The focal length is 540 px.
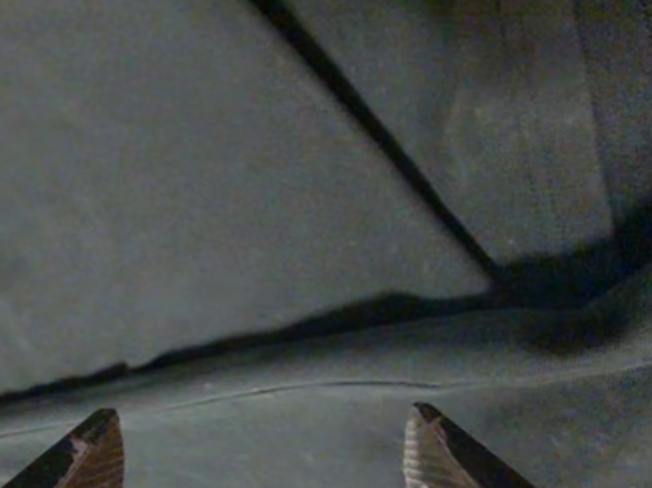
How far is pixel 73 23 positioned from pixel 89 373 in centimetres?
15.2

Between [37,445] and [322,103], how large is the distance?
0.744 feet

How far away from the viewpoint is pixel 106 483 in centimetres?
8.4

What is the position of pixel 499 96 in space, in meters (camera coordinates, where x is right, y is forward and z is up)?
(0.050, 0.165, 0.043)

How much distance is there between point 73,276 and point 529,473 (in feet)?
0.650

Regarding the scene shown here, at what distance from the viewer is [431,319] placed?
19.3 cm

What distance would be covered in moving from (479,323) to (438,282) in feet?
0.064

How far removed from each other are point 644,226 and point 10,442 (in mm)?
295

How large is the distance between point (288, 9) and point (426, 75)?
4.8 cm

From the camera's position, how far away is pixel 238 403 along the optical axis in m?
0.225

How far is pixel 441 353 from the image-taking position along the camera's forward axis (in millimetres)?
196

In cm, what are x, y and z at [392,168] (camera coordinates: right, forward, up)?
(2.1, 17.9, 2.4)

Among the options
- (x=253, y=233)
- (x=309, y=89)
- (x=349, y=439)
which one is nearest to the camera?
(x=309, y=89)

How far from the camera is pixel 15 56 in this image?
0.193 metres

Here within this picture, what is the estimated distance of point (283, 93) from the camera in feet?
0.582

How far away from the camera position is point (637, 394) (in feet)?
0.613

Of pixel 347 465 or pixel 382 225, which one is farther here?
pixel 347 465

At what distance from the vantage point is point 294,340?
0.208 m

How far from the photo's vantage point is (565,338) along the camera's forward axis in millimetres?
182

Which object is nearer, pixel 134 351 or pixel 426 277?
pixel 426 277

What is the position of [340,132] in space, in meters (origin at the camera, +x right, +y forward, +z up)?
(0.004, 0.178, 0.036)

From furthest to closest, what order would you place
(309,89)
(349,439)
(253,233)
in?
1. (349,439)
2. (253,233)
3. (309,89)

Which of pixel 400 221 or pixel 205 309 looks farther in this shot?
pixel 205 309
